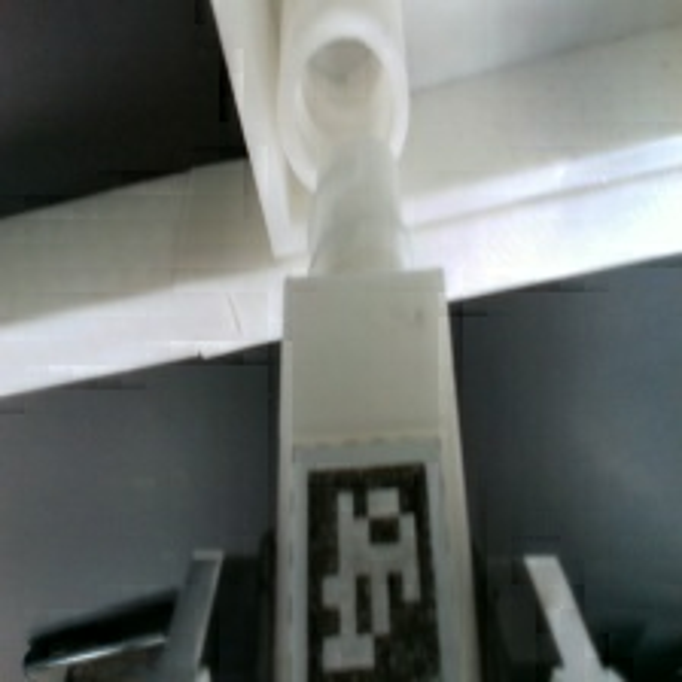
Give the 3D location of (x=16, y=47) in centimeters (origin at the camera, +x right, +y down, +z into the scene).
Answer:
(-10.0, -4.9, 14.6)

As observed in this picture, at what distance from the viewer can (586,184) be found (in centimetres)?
13.6

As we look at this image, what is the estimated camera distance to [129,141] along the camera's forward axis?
0.535ft

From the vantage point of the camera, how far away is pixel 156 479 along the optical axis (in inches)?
10.78

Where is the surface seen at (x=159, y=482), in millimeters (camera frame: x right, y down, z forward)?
(-107, 47, 276)

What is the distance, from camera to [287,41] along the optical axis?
0.121 meters

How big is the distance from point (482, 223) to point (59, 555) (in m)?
0.307

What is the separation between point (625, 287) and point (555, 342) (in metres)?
0.030

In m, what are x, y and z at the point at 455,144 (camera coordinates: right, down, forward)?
(0.032, -0.032, 0.143)

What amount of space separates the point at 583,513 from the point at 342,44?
244mm

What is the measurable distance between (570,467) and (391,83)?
20.6cm

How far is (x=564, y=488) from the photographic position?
285 mm

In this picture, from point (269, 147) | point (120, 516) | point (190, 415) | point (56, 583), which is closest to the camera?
point (269, 147)

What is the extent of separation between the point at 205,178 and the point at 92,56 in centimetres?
3.9

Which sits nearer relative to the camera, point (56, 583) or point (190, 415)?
point (190, 415)

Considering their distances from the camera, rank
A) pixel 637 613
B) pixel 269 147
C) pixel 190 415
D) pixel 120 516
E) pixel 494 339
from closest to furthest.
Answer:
1. pixel 269 147
2. pixel 494 339
3. pixel 190 415
4. pixel 120 516
5. pixel 637 613

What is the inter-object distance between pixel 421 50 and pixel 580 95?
4.7 centimetres

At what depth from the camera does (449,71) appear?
0.151 m

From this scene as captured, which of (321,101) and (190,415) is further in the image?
(190,415)

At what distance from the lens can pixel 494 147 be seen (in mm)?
139

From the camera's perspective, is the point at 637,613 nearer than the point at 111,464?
No

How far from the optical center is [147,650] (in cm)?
37.8

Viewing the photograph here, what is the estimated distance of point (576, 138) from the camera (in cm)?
13.5
